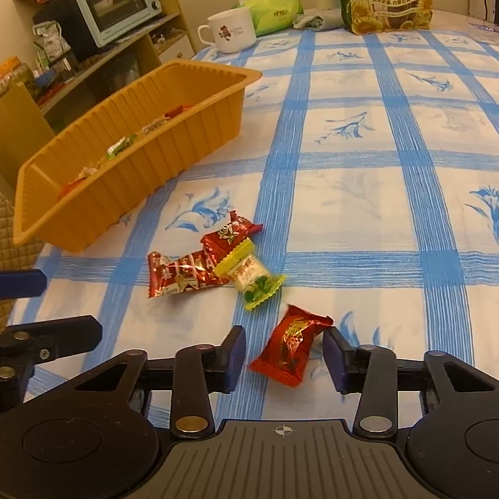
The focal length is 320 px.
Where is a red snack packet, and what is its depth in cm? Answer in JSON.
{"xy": [282, 361], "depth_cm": 16.2}
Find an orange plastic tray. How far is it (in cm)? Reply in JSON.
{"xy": [70, 222], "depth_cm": 22.9}
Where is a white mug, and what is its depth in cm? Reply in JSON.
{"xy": [233, 31], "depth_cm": 47.0}
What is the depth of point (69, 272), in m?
0.252
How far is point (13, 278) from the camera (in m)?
0.132
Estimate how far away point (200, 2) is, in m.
0.996
